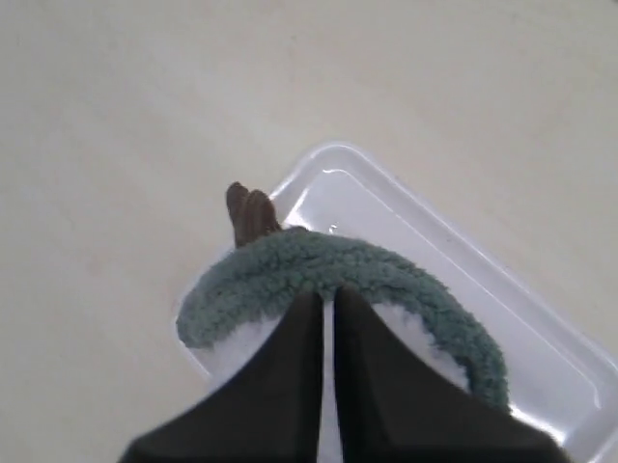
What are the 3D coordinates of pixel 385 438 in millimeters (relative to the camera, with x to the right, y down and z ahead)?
(9, 26, 55)

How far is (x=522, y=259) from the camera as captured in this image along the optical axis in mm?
314

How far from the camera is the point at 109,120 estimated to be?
15.02 inches

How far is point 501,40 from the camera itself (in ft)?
1.117

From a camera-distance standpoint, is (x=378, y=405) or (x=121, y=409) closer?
(x=378, y=405)

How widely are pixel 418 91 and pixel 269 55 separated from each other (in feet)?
0.382

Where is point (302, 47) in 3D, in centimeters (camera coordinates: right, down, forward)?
(-0.4, -12.7, 36.5)

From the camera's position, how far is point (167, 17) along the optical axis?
1.274 feet

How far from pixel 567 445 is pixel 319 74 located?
11.60 inches

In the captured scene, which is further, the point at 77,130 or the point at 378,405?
the point at 77,130

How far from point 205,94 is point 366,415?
1.123 feet

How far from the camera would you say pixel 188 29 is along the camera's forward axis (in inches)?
15.09

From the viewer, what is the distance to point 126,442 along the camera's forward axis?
339 millimetres

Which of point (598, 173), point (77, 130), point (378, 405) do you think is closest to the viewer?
point (378, 405)

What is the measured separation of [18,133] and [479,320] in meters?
0.383

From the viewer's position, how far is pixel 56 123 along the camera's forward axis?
0.390 meters

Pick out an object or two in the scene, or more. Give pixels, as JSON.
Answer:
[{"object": "white plush", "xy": [228, 350]}, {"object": "scarf", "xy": [395, 278]}]

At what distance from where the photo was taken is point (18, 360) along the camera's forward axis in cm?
36.3
